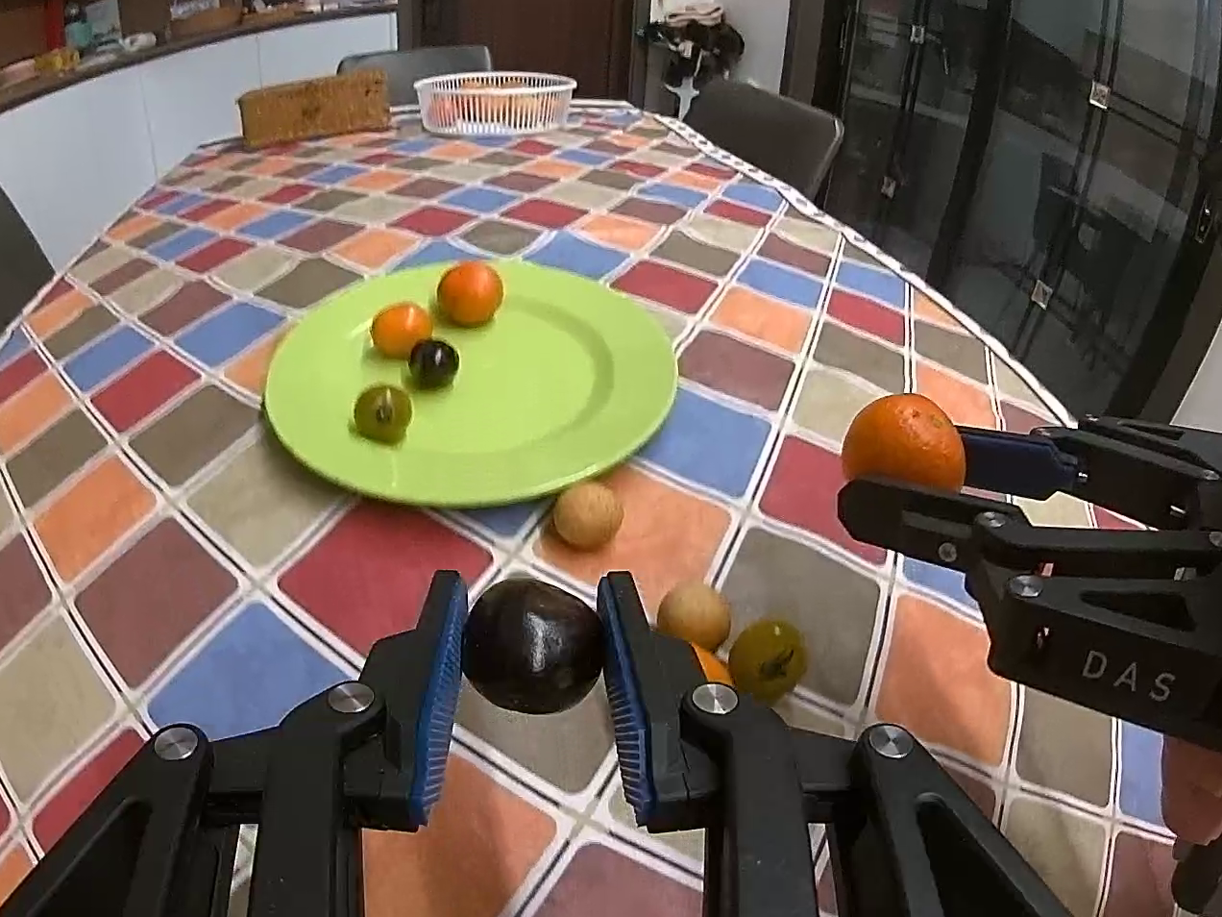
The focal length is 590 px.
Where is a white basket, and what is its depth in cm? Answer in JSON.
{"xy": [471, 103], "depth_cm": 80.0}
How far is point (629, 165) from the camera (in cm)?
68.4
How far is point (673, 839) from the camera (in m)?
0.150
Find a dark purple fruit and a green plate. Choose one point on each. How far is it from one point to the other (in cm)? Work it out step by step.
Dark purple fruit: at (529, 636), depth ≈ 10.6 cm
Green plate: at (567, 381), depth ≈ 31.9 cm
Offset in the image plane ≈ 7.0 cm
Depth offset = 31.9 − 10.6 = 21.3 cm
Straight-line distance = √(offset in the image plane² + depth offset²) = √(7.0² + 21.3²) = 22.4 cm
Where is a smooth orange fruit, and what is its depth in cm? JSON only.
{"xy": [898, 437], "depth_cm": 14.0}
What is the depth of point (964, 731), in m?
0.165
